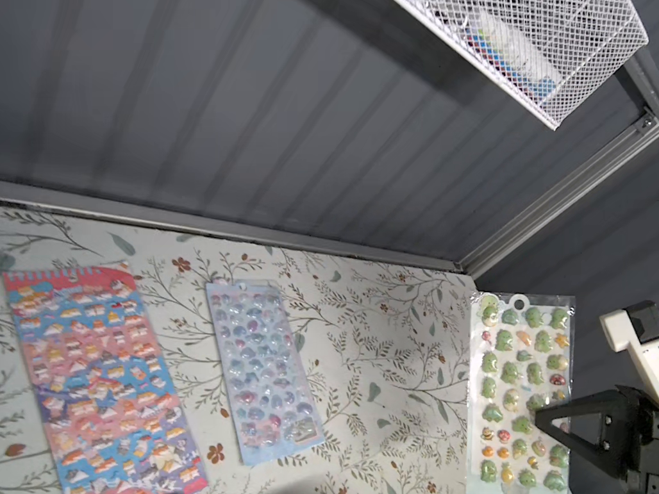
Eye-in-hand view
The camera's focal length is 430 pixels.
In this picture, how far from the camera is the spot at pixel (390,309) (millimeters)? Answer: 668 mm
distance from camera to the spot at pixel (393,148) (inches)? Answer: 22.8 in
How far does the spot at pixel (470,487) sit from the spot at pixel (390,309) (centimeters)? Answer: 31.2 cm
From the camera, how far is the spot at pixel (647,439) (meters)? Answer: 0.301 m
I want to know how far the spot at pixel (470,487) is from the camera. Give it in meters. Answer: 0.382 m
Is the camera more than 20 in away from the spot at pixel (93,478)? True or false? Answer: false
